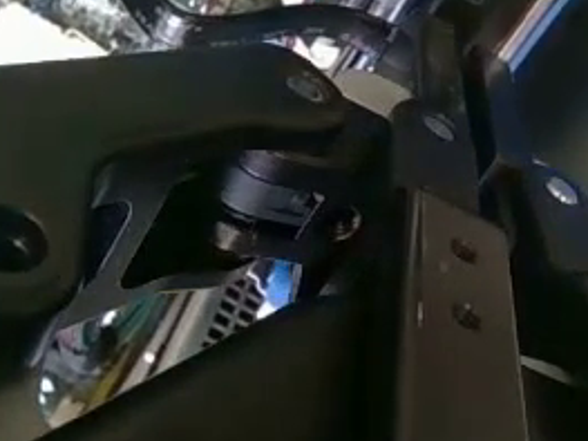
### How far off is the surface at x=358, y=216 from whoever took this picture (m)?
0.112 meters.

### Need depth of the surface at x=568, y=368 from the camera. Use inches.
Its depth is about 3.8 inches.

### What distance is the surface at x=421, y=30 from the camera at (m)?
Roughly 0.150 meters.

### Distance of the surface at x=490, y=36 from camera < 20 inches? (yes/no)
Yes.

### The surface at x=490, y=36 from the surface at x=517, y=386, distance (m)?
Roughly 0.099 meters in a straight line.

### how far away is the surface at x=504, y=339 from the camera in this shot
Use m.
The surface at x=504, y=339 sits about 0.086 meters away.

